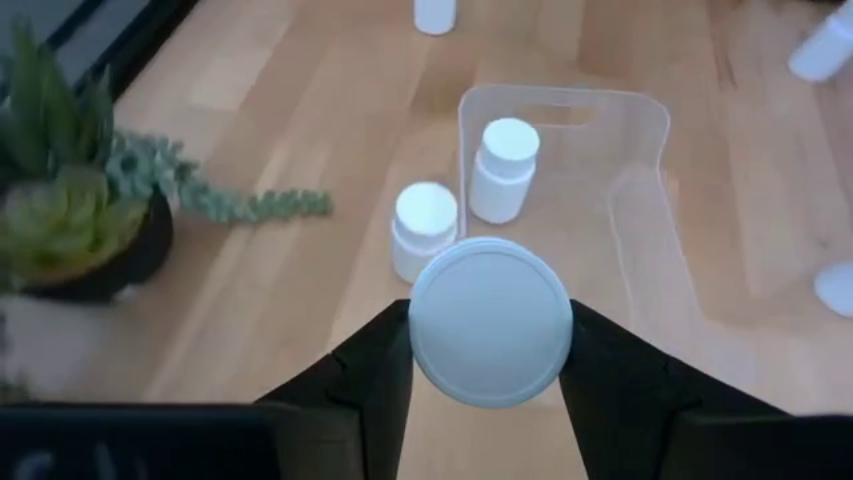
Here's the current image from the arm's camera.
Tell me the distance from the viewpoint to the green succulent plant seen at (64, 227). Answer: 21.4 cm.
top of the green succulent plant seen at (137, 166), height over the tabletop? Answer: 6.8 cm.
